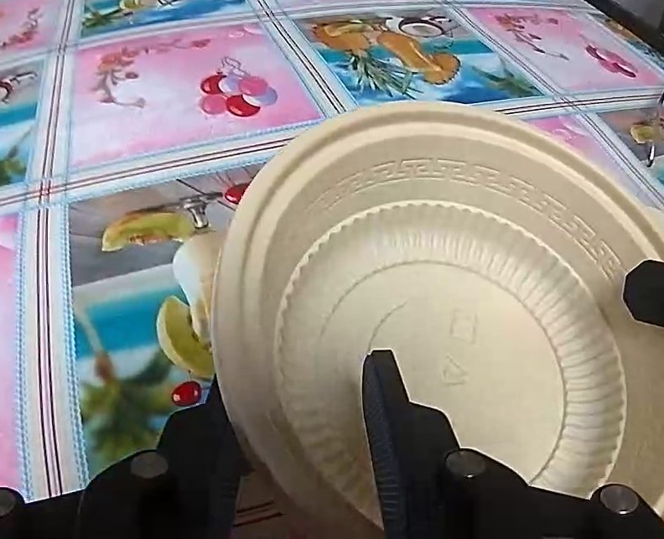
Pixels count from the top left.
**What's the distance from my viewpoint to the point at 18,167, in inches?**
8.3 in

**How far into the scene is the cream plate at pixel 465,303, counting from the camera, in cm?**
16.6 cm

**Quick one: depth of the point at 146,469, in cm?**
7.7 cm

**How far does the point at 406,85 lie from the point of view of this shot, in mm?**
274 mm

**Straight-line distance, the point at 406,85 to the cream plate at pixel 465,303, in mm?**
157 mm

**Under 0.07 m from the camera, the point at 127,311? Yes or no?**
no

